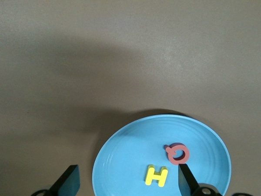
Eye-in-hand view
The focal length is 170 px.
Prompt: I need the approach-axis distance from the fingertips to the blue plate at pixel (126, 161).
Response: Only counting the approach direction, the blue plate at pixel (126, 161) is forward of the fingertip plane by 81 mm.

